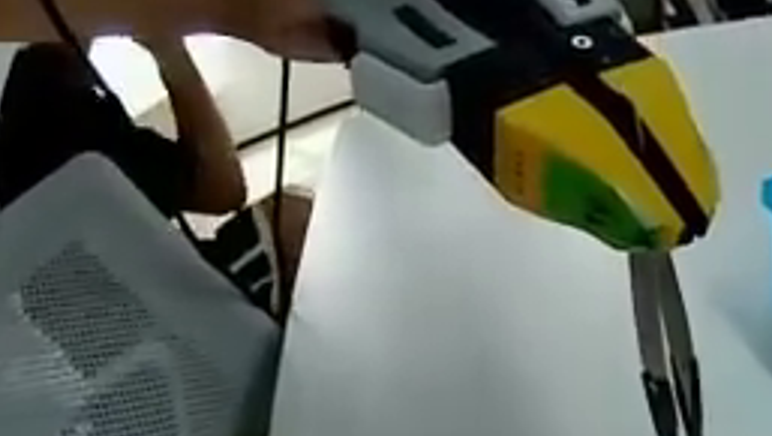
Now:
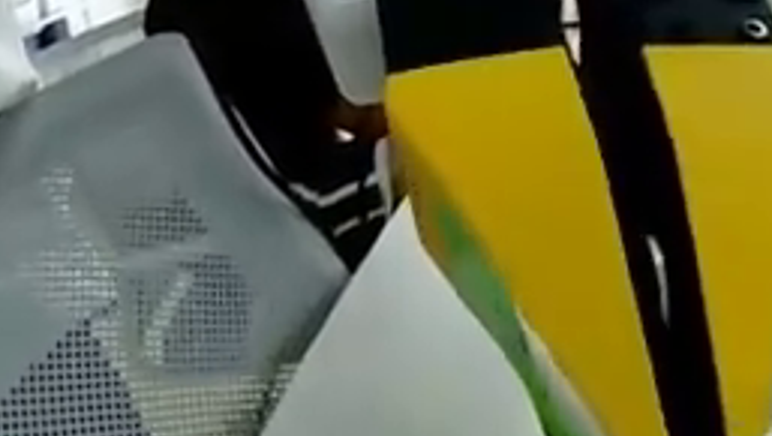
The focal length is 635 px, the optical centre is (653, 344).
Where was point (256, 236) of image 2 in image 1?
[202, 311]
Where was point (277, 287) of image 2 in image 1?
[228, 350]
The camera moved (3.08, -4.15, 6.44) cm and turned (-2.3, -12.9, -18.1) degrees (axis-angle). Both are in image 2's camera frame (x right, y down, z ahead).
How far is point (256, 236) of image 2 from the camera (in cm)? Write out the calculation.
Match in image 1: (202, 311)
Lens distortion: too large to triangulate
Depth by eye ~ 24.8 cm
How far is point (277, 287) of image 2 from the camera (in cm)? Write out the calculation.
Match in image 1: (228, 350)
Lens distortion: too large to triangulate
Depth by eye ~ 25.6 cm
